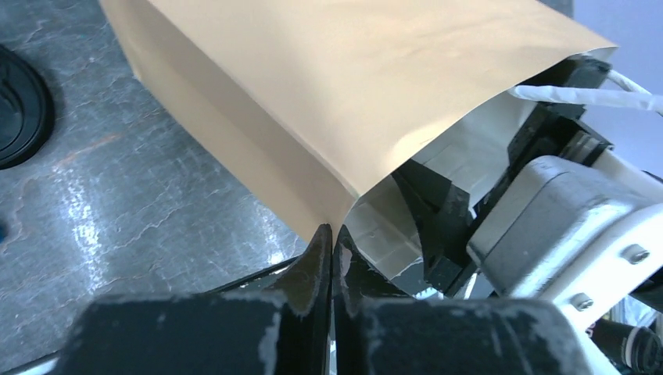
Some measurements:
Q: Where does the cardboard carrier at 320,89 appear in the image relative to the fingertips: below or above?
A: The cardboard carrier at 320,89 appears above the fingertips in the image.
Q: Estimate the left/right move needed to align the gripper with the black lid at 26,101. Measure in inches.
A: Roughly 9 inches left.
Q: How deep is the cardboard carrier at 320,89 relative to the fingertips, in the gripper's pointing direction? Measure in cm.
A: That'd be 3 centimeters.
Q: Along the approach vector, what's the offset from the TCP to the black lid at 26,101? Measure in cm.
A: 12 centimeters from the fingertips.
